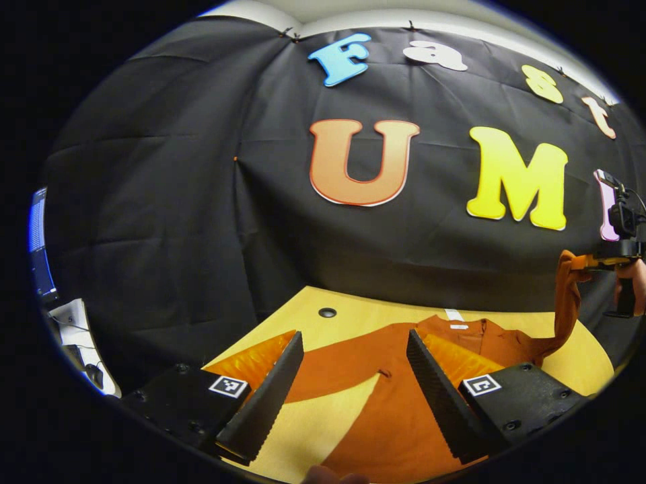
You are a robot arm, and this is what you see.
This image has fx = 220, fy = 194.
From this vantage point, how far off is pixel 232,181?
About 22.5 inches from the camera.
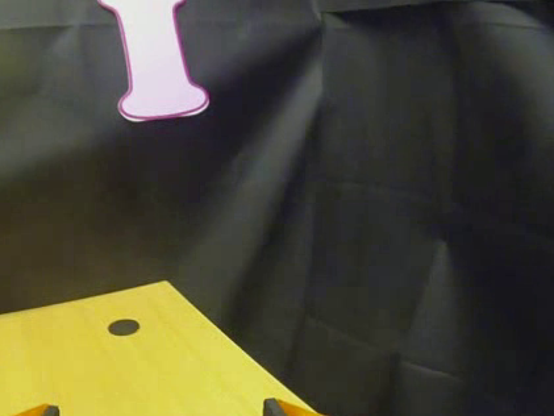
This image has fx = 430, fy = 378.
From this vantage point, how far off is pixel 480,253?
About 28.2 inches from the camera.
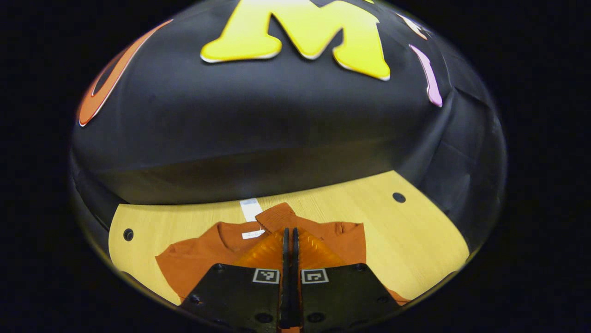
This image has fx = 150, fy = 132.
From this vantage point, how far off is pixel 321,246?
About 4.0 inches from the camera.
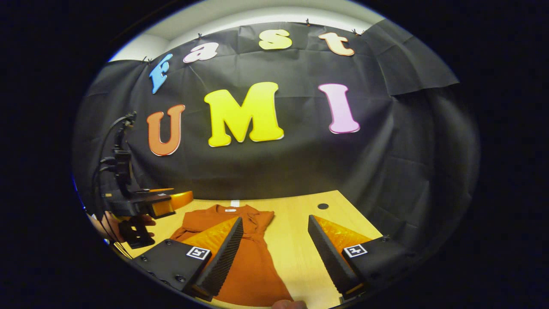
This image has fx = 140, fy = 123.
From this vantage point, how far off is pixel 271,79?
About 21.4 inches from the camera.
